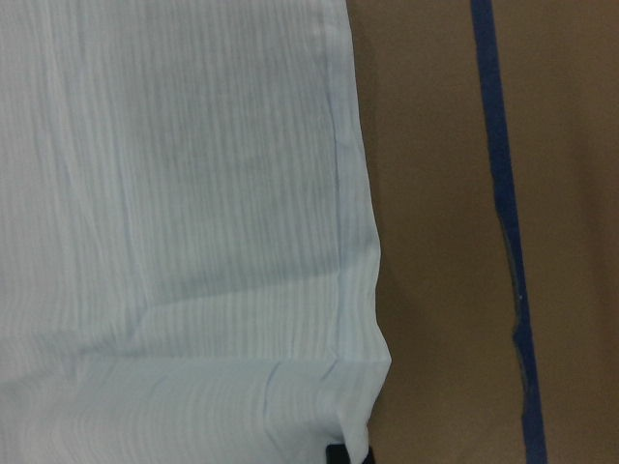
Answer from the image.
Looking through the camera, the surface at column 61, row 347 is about 0.248 m away.
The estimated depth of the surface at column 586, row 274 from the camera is 0.213 m.
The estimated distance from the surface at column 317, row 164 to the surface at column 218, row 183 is 0.053 m.
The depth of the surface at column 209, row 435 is 0.205 m.
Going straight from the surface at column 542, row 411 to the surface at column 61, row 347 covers 0.255 m.
